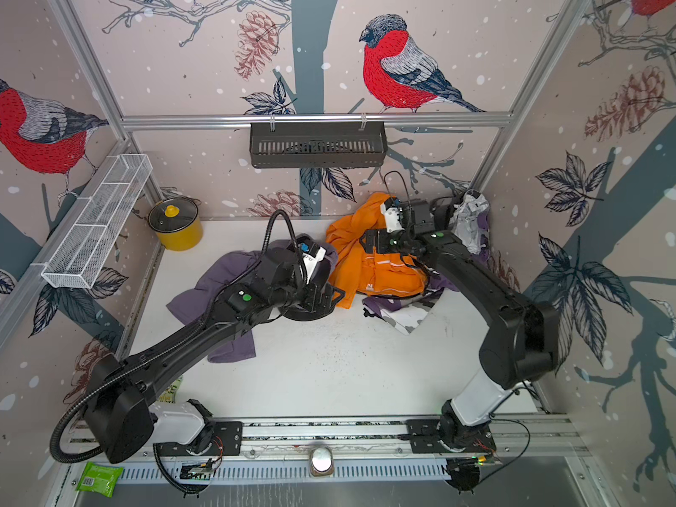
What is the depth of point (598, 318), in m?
0.669
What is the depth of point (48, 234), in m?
0.705
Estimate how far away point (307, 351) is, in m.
0.890
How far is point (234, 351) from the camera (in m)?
0.879
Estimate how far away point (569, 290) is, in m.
0.739
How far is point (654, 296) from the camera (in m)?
0.572
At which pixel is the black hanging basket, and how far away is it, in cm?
(275, 145), 108.2 cm
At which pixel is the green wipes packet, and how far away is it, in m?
(96, 478), 0.687 m
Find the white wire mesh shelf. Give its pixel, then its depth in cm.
(94, 223), 79.1 cm
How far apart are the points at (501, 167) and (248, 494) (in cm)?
118.1
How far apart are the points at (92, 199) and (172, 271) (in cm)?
38.6
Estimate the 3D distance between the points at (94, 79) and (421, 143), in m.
0.996
